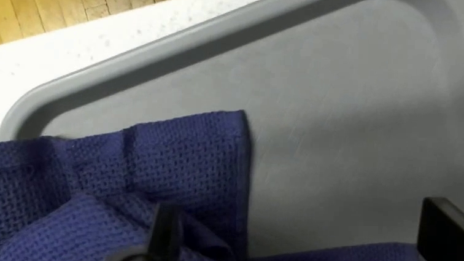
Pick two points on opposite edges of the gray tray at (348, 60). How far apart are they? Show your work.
Physical span ≈ 16.1 cm
Opposite edges: (254, 3), (267, 255)
Span in the image = √((267 - 254)² + (255 - 3)²) = 252 px
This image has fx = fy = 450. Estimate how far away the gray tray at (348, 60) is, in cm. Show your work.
Depth = focal length × physical span / span in the image = 450 × 16.1 / 252 = 28.8 cm
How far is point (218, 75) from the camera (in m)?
0.278
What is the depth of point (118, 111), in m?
0.287
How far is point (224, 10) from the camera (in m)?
0.268
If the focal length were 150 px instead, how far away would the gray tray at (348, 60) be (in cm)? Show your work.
Depth = focal length × physical span / span in the image = 150 × 16.1 / 252 = 9.6 cm
